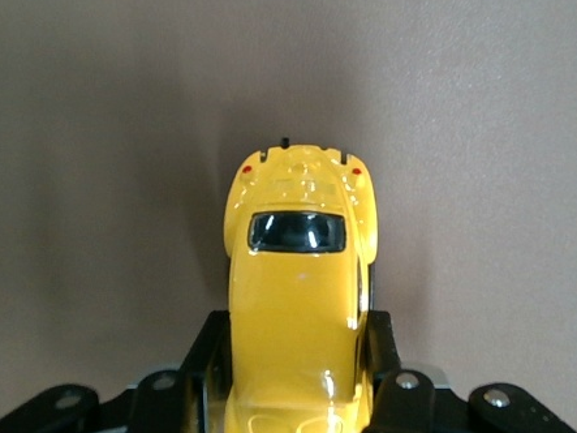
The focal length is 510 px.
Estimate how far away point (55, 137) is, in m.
0.160
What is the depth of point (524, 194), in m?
0.161
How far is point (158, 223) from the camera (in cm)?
16.3
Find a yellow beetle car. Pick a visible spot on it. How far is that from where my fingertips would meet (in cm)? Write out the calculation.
Where the fingertips would meet: pixel (298, 338), depth ≈ 16.4 cm
Yellow beetle car: pixel (301, 217), depth ≈ 13.0 cm
Forward = object depth − fingertip depth = 13.0 − 16.4 = -3.4 cm
Right of the fingertips ≈ 0.3 cm
Down from the fingertips ≈ -4.5 cm
Distance = √(forward² + right² + down²) = √((-3.4)² + 0.3² + (-4.5)²) = 5.6 cm
